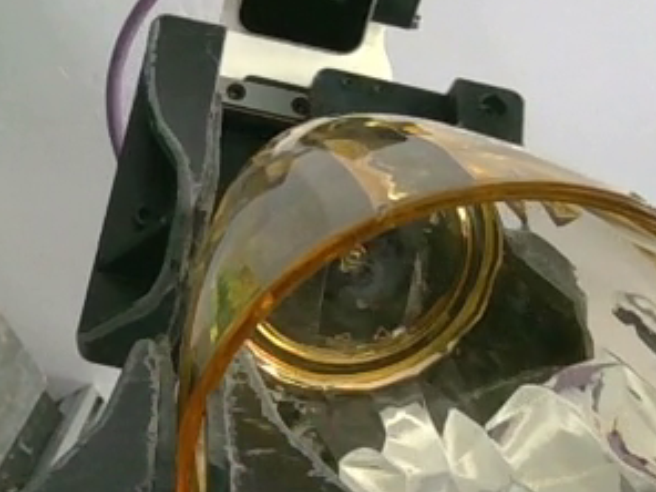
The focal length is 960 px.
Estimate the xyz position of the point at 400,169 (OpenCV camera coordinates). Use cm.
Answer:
(1.0, -1.2, 14.8)

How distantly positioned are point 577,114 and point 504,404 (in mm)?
581

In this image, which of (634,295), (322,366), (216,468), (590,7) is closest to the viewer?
(216,468)

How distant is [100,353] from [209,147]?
0.186 feet

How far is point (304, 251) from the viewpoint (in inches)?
5.06

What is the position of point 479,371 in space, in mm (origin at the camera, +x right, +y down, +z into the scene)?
(29, 25, 193)

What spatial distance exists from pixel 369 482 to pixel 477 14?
57.9 centimetres

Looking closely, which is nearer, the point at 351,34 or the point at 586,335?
the point at 586,335

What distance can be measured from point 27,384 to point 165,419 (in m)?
0.622

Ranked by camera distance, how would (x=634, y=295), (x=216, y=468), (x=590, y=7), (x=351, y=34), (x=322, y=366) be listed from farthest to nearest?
(x=590, y=7) > (x=351, y=34) > (x=322, y=366) > (x=634, y=295) > (x=216, y=468)

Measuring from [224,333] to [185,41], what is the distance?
0.519 ft

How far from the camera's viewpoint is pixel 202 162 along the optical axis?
0.694ft

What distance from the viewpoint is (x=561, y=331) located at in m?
0.183

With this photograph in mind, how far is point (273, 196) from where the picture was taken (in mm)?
158

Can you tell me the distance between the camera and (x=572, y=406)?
180 mm

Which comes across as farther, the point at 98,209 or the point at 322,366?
the point at 98,209

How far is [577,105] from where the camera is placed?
0.732m

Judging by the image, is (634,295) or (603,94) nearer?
(634,295)

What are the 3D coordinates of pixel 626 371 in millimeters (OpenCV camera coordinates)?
(51, 22, 174)

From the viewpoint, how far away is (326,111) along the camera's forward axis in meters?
0.279

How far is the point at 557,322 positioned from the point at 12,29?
1.995ft

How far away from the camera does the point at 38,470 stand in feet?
2.130

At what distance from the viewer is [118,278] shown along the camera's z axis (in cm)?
23.9
